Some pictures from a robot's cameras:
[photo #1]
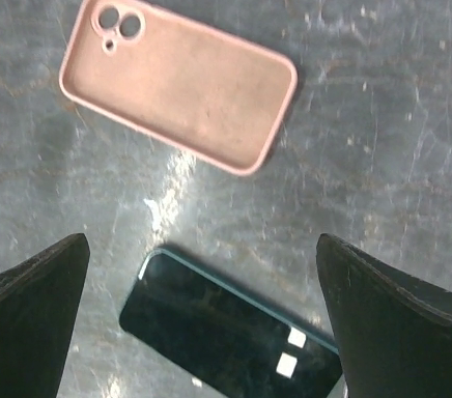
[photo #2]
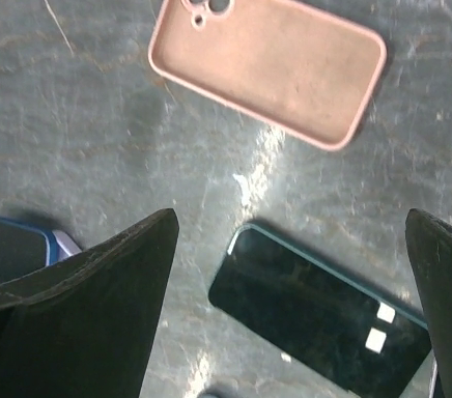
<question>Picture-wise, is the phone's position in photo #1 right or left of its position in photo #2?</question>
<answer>Left</answer>
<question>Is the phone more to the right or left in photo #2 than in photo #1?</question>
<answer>Right</answer>
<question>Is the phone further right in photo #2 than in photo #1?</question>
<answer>Yes</answer>
